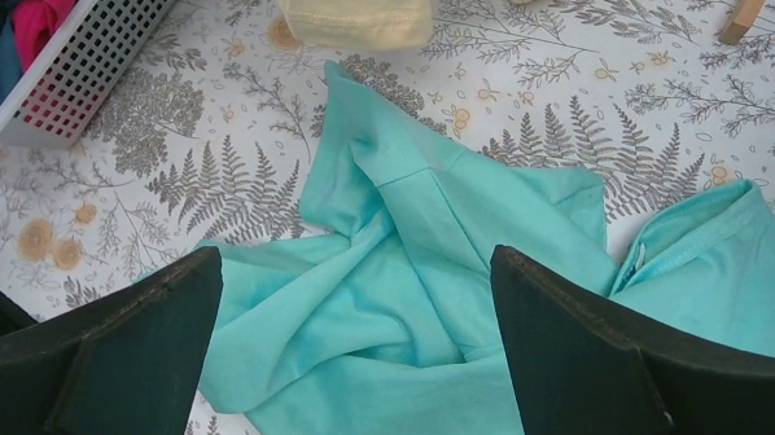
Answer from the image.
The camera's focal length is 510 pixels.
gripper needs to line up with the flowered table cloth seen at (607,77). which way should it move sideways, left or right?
right
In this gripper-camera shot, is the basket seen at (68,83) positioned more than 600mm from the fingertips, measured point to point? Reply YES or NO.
NO
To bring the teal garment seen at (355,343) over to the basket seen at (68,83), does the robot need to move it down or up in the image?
up
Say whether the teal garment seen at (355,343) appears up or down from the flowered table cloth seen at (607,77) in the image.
down
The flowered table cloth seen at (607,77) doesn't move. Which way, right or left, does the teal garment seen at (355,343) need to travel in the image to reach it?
right
